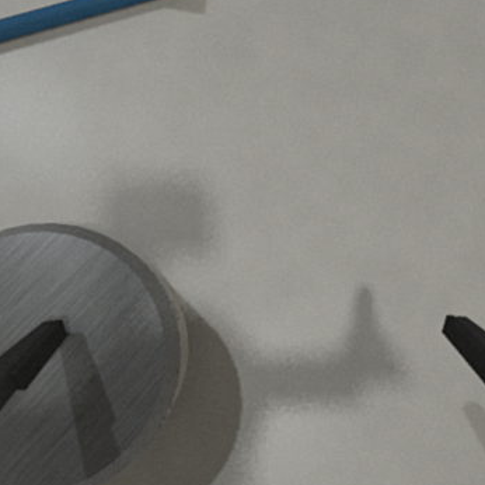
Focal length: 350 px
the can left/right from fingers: left: 0.050m
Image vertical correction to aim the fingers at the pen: up
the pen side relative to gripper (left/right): left
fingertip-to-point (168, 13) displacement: left: 0.037m, up: 0.092m, forward: 0.110m
